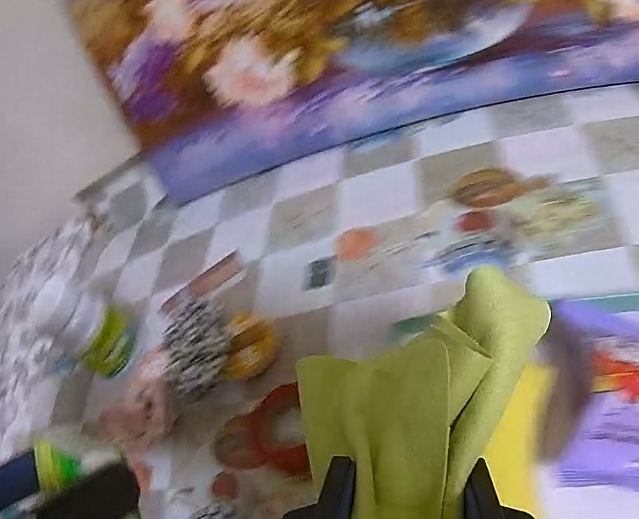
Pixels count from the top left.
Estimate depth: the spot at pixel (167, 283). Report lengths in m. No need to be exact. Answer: 0.44m.
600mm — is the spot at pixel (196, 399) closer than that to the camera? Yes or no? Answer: Yes.
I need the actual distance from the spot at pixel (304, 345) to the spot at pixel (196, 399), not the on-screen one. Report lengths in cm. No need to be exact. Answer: 9cm.
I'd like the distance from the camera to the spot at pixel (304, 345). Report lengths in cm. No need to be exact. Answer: 32cm.
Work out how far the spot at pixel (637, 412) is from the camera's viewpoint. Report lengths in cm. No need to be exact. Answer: 16cm.
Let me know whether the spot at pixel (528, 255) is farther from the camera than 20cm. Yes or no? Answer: Yes.
